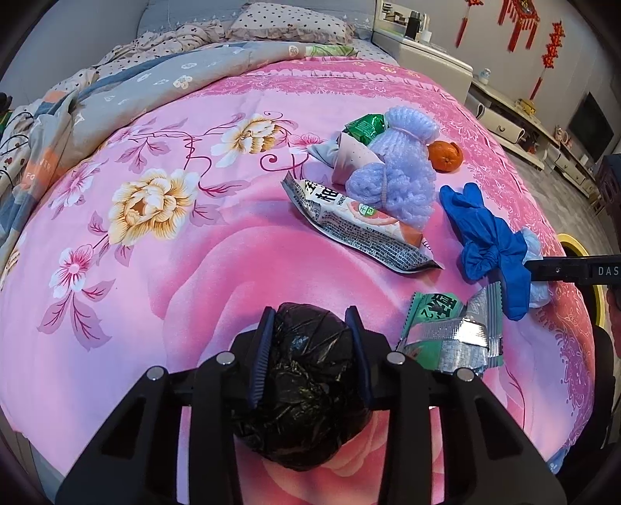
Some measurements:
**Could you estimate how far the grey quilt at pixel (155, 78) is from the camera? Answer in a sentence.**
The distance between the lens and the grey quilt at pixel (155, 78) is 373 mm.

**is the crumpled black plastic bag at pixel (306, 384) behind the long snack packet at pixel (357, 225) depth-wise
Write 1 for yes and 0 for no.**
0

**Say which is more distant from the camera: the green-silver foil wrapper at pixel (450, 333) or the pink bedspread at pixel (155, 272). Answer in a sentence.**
Between the green-silver foil wrapper at pixel (450, 333) and the pink bedspread at pixel (155, 272), the one lying at greater depth is the pink bedspread.

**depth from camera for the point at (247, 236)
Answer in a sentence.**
Along the camera's viewing axis, the point at (247, 236) is 171 mm out.

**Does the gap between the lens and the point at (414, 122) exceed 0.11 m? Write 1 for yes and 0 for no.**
1

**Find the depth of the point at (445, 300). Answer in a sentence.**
The point at (445, 300) sits 129 mm from the camera.

